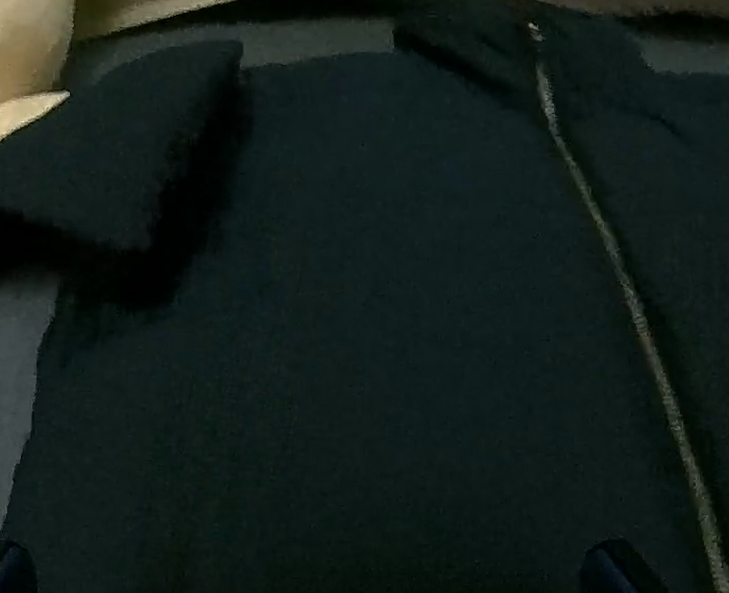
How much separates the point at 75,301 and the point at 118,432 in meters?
0.08

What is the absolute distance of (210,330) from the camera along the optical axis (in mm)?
230

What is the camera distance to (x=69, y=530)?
16.9 cm

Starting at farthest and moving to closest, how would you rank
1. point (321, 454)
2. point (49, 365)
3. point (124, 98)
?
point (124, 98), point (49, 365), point (321, 454)

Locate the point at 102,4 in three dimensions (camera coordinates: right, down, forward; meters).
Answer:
(-0.243, -0.288, 0.534)

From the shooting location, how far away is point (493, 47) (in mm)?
365

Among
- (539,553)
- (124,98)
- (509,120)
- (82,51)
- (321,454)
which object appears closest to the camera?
(539,553)

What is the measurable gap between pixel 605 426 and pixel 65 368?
0.20 meters

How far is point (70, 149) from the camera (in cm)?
24.1

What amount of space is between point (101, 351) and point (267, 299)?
67 millimetres

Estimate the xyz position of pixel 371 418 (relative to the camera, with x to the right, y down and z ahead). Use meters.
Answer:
(0.003, 0.038, 0.199)

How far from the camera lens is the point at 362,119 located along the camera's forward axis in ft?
1.10

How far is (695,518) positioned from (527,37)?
0.962 feet

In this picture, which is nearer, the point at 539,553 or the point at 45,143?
the point at 539,553

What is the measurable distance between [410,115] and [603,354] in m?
0.18

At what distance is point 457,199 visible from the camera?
0.943 feet

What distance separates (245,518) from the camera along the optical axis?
0.566 ft

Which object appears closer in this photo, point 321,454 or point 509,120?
point 321,454

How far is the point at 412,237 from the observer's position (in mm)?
267

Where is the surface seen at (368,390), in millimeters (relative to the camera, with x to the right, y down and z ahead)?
(1, 31, 208)

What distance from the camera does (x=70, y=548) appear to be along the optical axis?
0.539 feet

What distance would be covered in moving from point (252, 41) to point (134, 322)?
1.122 ft

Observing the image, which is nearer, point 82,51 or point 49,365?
point 49,365
